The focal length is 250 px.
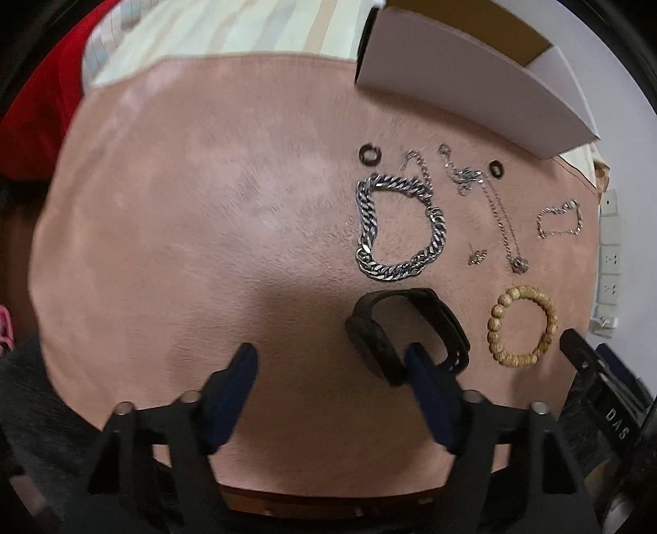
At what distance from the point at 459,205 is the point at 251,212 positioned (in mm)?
109

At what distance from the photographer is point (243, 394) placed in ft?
0.294

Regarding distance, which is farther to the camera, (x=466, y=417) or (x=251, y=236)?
(x=251, y=236)

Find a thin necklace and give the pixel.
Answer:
[498, 213]

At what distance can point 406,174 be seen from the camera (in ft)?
0.388

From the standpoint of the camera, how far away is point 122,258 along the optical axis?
10.7 centimetres

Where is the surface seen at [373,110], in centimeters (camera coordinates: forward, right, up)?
(11.6, 2.4, 9.4)

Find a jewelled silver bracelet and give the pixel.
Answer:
(559, 217)

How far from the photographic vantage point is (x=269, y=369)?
0.381 feet

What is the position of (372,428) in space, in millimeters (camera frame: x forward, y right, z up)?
(121, 23, -84)

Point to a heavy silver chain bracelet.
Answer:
[396,226]

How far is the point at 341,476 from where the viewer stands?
0.397ft

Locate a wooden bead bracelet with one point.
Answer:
(522,325)

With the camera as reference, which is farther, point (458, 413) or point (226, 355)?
point (226, 355)

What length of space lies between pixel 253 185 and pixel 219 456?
157 mm

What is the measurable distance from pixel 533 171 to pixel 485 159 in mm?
50

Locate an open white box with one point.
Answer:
(472, 82)

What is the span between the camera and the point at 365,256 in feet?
0.386

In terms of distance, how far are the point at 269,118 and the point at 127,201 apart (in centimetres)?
9.5

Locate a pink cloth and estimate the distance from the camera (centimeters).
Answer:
(205, 247), 11.2 centimeters

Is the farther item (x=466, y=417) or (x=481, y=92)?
(x=481, y=92)

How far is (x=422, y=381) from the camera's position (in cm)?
9.0

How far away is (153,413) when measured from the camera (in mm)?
62
